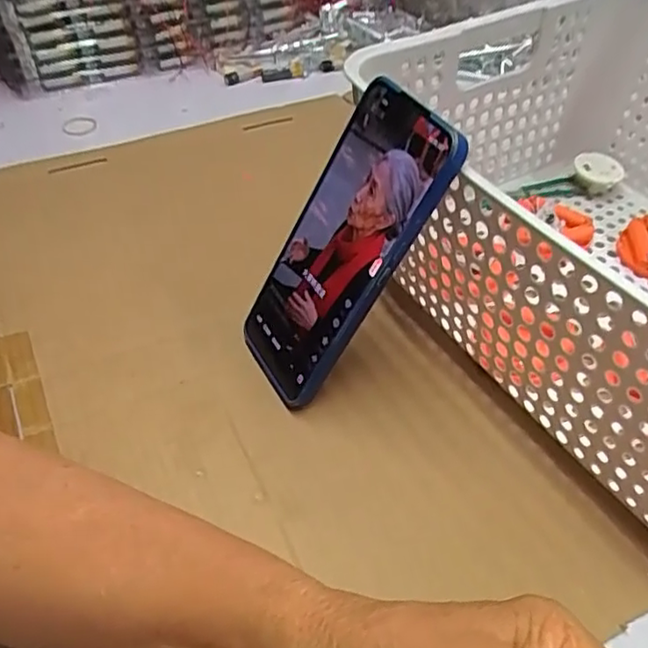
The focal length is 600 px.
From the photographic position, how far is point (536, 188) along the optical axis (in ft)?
1.68

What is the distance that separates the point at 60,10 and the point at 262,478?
0.52 metres

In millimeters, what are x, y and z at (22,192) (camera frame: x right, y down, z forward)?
(-247, -103, 527)

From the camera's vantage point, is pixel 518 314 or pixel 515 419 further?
pixel 515 419

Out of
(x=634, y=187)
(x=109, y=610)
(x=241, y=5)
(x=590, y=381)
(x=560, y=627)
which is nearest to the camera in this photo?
(x=560, y=627)

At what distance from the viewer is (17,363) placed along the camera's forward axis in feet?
1.23

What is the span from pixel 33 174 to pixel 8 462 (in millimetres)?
355

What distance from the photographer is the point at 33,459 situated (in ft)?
0.86

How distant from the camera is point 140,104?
2.259 ft

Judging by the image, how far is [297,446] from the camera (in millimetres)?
333

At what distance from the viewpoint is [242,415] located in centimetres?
34.7

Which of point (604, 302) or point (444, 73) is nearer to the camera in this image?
point (604, 302)

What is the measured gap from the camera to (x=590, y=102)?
1.633 feet

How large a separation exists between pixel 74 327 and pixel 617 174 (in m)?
0.42

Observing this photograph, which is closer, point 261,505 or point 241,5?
point 261,505

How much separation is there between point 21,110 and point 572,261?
0.56 metres

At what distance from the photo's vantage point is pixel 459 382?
36.6 centimetres

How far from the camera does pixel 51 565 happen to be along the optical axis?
0.725 ft

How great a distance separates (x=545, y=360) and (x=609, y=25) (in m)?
0.29

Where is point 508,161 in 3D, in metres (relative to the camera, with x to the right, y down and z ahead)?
(0.147, -0.125, 0.504)

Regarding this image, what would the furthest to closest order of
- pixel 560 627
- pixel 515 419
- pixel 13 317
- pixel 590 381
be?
1. pixel 13 317
2. pixel 515 419
3. pixel 590 381
4. pixel 560 627

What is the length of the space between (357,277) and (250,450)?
0.360ft

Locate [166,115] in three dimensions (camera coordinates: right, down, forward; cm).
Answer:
(-16.9, -21.7, 70.1)
